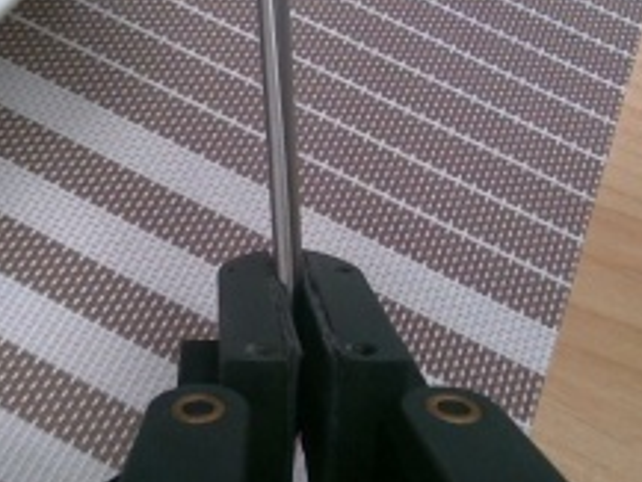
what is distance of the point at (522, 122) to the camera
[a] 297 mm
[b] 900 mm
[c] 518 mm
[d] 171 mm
d
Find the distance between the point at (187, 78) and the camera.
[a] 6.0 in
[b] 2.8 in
a
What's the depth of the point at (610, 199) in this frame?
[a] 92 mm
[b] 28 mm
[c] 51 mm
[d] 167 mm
d
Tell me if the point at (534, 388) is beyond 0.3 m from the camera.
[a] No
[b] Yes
a
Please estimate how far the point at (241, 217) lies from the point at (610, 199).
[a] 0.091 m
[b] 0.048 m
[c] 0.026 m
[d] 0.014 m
a
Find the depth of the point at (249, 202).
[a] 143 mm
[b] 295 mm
a
